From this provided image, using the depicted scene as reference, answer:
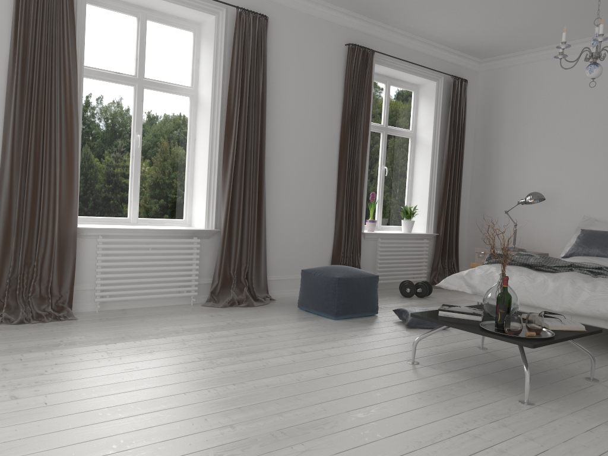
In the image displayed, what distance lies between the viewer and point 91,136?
4491 millimetres

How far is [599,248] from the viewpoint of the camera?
5274 mm

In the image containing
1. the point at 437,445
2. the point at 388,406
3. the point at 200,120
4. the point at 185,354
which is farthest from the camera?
the point at 200,120

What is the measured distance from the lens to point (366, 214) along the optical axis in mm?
6557

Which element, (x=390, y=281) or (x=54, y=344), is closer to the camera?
(x=54, y=344)

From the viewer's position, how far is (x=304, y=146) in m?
5.45

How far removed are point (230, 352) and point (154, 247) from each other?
159 cm

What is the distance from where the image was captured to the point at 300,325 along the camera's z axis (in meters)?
4.16

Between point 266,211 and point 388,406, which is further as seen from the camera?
point 266,211

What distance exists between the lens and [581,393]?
2923mm

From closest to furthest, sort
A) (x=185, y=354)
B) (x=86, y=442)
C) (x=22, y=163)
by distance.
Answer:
(x=86, y=442)
(x=185, y=354)
(x=22, y=163)

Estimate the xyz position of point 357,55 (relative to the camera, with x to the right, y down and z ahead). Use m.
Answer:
(0.57, -1.86, 5.67)

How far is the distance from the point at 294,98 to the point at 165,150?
1.39 m

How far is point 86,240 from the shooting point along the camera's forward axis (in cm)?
418

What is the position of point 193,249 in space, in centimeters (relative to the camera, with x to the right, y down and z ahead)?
(-98, 19, 467)

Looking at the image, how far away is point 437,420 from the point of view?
95.6 inches

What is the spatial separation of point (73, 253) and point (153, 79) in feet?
5.78

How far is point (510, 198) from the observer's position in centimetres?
677

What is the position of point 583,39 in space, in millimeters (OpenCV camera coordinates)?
(3184, -2149, 6001)

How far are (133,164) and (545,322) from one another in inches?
140

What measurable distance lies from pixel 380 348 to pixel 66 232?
2461mm

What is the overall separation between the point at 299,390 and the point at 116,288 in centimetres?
217

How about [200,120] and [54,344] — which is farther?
[200,120]
